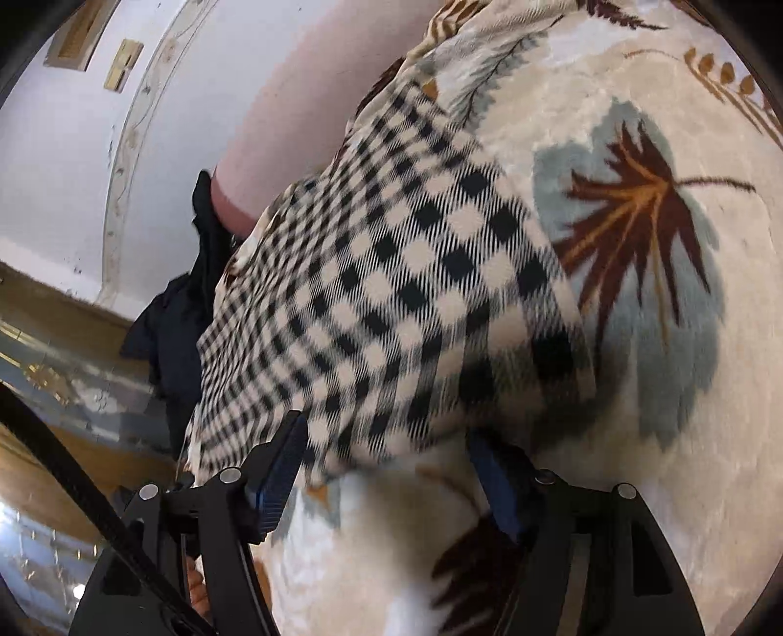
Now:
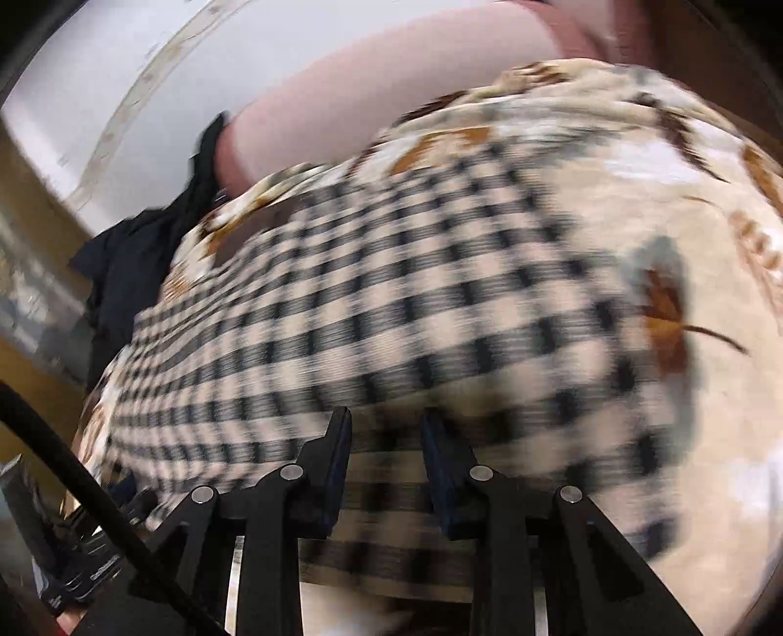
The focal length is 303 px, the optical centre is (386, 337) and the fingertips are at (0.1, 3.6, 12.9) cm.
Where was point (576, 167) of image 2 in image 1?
[515, 78]
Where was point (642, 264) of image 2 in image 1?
[602, 142]
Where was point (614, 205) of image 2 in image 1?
[560, 96]
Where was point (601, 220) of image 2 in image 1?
[552, 115]
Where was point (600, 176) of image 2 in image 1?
[539, 76]
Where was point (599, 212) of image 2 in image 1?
[547, 109]
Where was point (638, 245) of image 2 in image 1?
[594, 124]
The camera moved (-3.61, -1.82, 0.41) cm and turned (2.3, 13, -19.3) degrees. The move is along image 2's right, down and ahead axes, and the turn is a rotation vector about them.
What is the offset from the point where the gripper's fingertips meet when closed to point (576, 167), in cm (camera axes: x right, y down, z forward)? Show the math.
Match in image 1: (515, 78)
Lens distortion: too large to triangulate
Depth ≈ 20.0 cm
Right of the camera ≈ 17.0 cm
Down from the camera ≈ -15.3 cm
Offset = (right, down, depth) − fingertips = (17.0, -15.3, 20.0) − (0.1, 3.6, 12.9) = (16.9, -18.9, 7.1) cm
If I closed now, would that point be between the fingertips? no
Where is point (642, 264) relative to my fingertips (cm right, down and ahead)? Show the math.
Match in image 1: (602, 142)
Lens distortion: large, but it has little effect on this depth
With the camera's turn undone = (602, 142) rotated by (-2.3, -13, 19.3) degrees = (550, 242)
Disparity in x = 550 − 642 = -92 px
Pixels from centre = 550 − 386 = 164 px
Depth = (focal length × move right − pixels from centre × move ahead) / disparity = (303 × (-3.61) − 164 × 0.41) / (-92) = (-1093.83 − 67.24) / (-92) = -1161.07 / (-92) = 12.6 cm
Right of the camera ≈ 15.0 cm
Down from the camera ≈ -4.3 cm
Offset = (right, down, depth) − fingertips = (15.0, -4.3, 12.6) − (0.1, 3.6, 12.9) = (14.9, -7.9, -0.3) cm
If I closed now, would that point be between the fingertips? no
